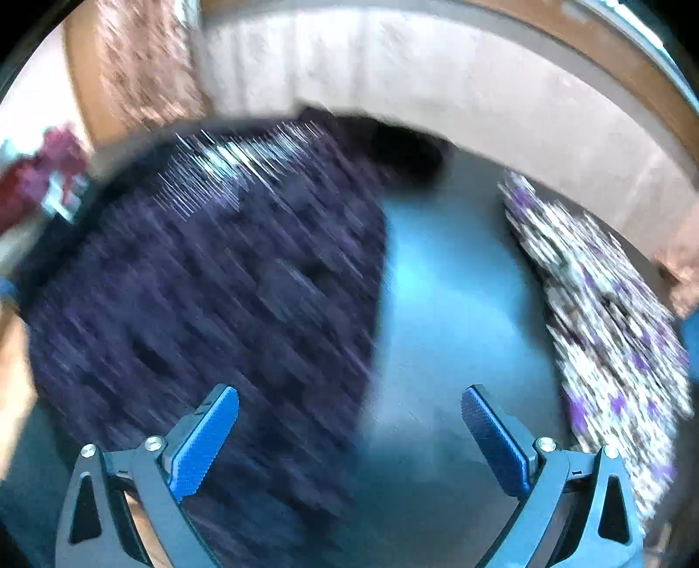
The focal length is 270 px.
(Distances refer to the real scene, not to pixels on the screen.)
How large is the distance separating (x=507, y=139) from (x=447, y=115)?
143mm

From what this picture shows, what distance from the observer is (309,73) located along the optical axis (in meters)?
0.474

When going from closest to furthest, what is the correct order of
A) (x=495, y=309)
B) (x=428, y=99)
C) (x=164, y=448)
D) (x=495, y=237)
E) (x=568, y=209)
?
1. (x=164, y=448)
2. (x=495, y=309)
3. (x=495, y=237)
4. (x=568, y=209)
5. (x=428, y=99)

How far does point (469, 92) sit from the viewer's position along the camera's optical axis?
386 millimetres

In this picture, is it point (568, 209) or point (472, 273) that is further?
point (568, 209)

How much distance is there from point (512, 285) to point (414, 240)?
0.099 meters

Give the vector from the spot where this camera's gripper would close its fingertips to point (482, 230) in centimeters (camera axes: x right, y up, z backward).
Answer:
(13.7, 10.9, -11.7)

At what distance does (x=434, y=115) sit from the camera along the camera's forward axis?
0.467 meters

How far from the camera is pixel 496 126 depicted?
0.418m

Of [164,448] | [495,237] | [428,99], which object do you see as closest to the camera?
[164,448]

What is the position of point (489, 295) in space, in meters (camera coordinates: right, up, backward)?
(0.115, 0.005, -0.200)

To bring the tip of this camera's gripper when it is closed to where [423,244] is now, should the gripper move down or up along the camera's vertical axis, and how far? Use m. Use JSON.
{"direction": "up", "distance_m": 0.086}

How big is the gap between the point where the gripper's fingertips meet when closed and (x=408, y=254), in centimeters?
12.6

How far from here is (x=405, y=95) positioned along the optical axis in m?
0.455

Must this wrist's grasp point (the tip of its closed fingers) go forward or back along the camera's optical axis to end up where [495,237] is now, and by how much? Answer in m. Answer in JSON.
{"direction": "forward", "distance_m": 0.113}

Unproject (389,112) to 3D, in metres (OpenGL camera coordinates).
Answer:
(0.094, 0.440, -0.505)

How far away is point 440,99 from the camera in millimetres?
431

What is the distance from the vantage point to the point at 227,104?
597 millimetres

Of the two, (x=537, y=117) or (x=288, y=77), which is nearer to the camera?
(x=537, y=117)

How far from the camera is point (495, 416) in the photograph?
81mm

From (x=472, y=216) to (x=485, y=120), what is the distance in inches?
14.74

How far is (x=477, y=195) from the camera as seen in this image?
0.935 ft

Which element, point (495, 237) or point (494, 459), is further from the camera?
point (495, 237)

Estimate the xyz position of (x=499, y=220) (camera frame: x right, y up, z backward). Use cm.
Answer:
(17.0, 9.2, -26.1)

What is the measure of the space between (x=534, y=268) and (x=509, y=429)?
21.6cm

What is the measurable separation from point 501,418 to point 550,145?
618mm

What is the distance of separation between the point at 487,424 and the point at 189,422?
0.356ft
